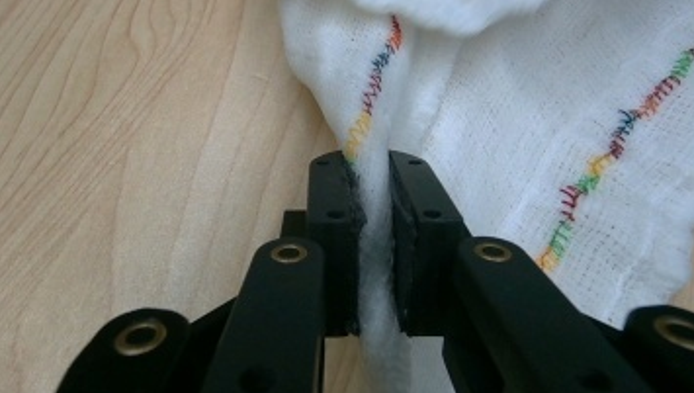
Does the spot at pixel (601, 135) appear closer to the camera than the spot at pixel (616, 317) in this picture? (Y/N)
N
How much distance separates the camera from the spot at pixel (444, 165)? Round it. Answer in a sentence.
The camera is 11 cm from the spot at pixel (444, 165).
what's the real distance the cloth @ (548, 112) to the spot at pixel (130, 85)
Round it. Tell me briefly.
About 13 cm.
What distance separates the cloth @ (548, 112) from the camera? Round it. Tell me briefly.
About 12 cm.
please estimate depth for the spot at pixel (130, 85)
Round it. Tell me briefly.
Maybe 14 cm.
